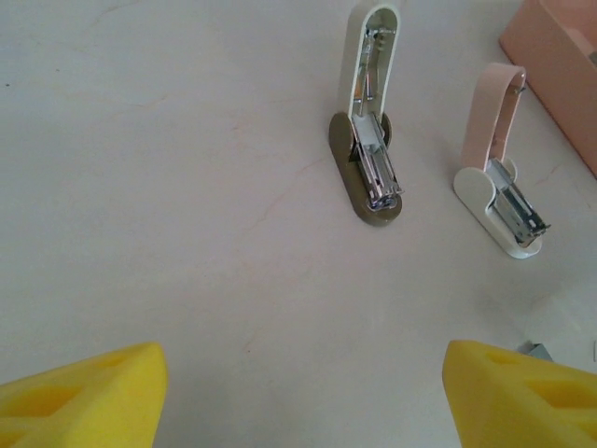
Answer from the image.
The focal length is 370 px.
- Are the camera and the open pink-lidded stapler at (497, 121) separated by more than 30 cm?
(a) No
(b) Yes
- a
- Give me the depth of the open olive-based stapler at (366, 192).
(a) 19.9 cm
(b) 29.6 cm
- a
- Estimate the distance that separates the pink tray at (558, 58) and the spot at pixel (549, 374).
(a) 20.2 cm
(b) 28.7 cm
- b
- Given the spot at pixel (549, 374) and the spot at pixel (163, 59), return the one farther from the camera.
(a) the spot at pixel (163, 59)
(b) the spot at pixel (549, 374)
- a
